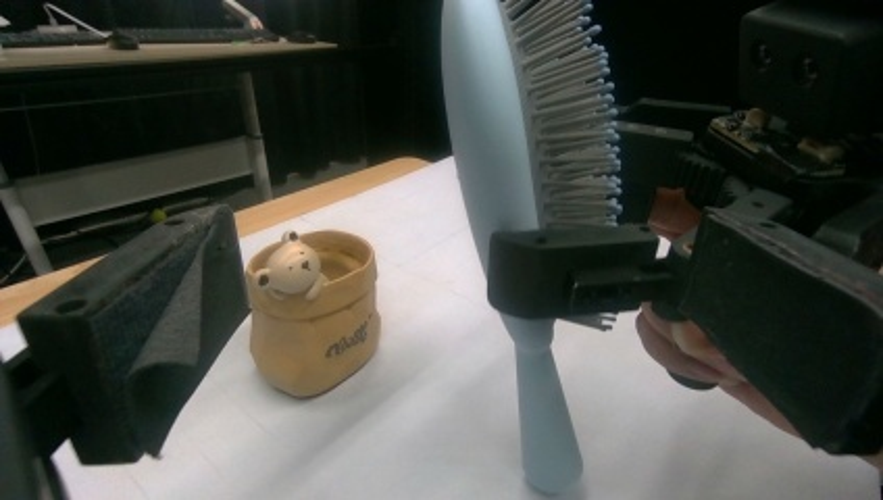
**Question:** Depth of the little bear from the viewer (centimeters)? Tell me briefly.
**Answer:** In this image, the depth of the little bear is roughly 22.9 centimeters.

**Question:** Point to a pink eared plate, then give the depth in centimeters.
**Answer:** I can't spot any pink eared plate.

